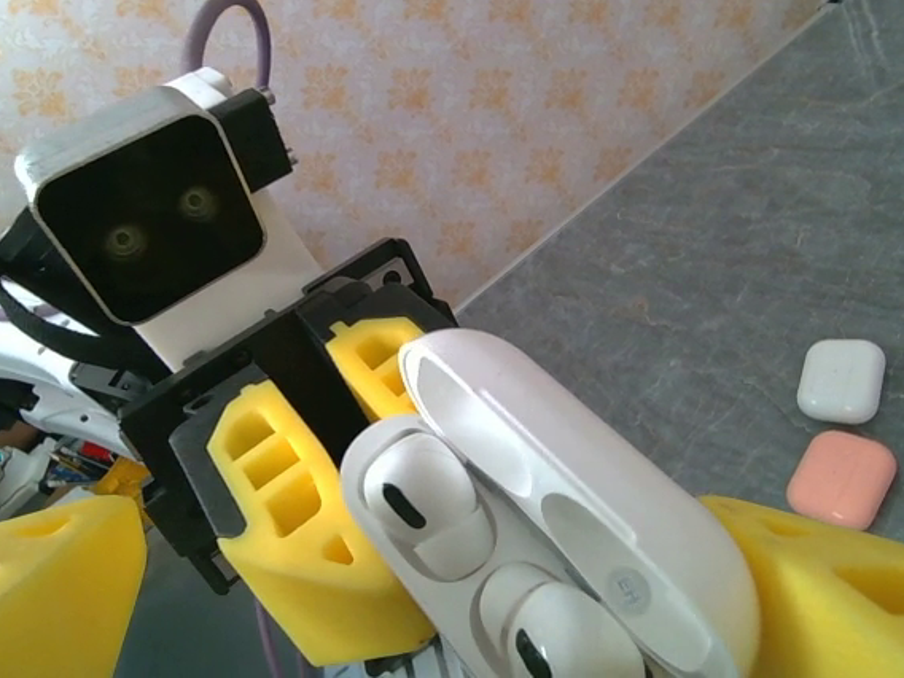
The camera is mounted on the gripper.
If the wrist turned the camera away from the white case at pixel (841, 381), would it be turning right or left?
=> Left
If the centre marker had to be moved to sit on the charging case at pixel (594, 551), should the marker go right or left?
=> Right
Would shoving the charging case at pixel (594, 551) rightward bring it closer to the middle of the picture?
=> No
